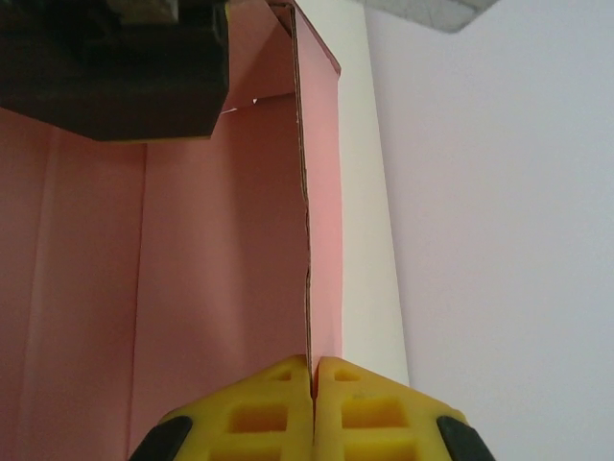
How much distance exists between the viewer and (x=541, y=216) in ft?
1.501

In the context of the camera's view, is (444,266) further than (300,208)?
Yes

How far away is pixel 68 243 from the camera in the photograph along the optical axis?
0.500ft

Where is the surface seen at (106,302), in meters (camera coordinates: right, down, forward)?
(-0.088, 0.031, 0.161)

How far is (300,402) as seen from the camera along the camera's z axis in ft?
0.224

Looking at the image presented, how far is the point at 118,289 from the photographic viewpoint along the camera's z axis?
164mm

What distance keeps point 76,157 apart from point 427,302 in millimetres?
492

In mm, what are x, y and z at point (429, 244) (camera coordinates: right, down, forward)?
(171, 20, 532)

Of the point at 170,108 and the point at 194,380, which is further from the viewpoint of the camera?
the point at 194,380

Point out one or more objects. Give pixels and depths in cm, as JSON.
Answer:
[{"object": "paper box", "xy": [222, 289], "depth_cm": 15.5}]

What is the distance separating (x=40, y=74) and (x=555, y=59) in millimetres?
520

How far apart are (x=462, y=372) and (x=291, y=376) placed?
53.1 cm

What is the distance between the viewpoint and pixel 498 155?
473 millimetres

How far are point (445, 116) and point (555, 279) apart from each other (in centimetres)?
24.9

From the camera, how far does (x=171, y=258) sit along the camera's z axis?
0.537 feet

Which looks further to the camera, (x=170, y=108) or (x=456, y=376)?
(x=456, y=376)

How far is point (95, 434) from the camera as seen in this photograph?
0.152 metres

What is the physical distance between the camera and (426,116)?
20.15 inches
